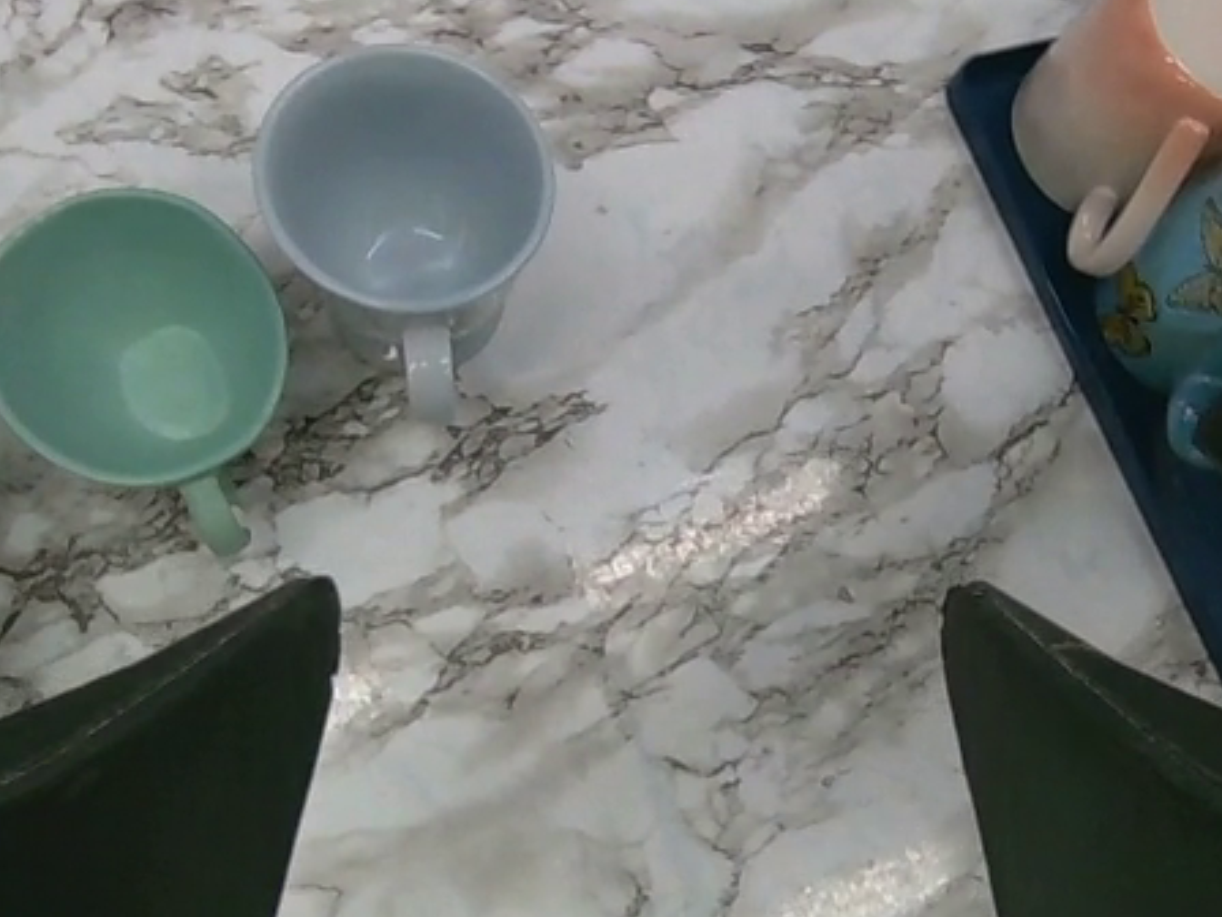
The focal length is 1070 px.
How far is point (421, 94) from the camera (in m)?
0.33
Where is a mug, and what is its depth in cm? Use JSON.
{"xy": [126, 334], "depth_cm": 36.7}
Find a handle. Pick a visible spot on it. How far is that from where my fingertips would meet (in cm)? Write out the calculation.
Where the fingertips would meet: at (637, 606), depth: about 14.9 cm
Handle: at (1103, 241), depth: about 43.7 cm
Forward = object depth - fingertip depth = 43.7 - 14.9 = 28.8 cm
Right of the fingertips: about 17.9 cm
Down from the fingertips: about -11.3 cm
Total distance = sqrt(forward^2 + right^2 + down^2) = sqrt(28.8^2 + 17.9^2 + (-11.3)^2) = 35.7 cm
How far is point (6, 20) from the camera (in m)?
0.39
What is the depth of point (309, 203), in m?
0.33
